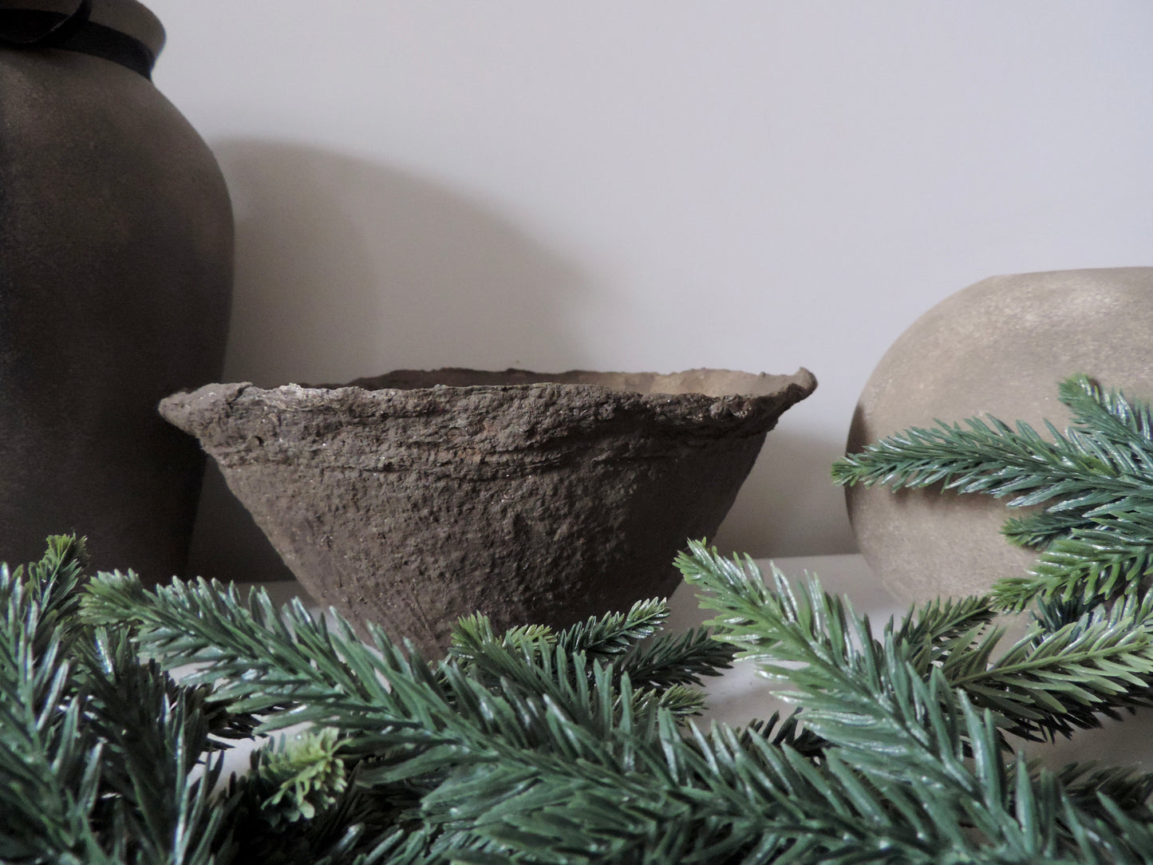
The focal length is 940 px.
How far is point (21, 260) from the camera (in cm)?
39.8
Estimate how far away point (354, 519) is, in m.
0.359
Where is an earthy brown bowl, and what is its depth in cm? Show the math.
Position in the image: (487, 484)
Opposite edges: (238, 494), (751, 466)
Span in the image = sqrt((751 - 238)^2 + (494 - 466)^2) = 514 px
Real span ≈ 19.5 cm
Distance from the camera = focal length * real span / span in the image = 940 * 19.5 / 514 = 35.7 cm
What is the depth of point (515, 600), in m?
0.365
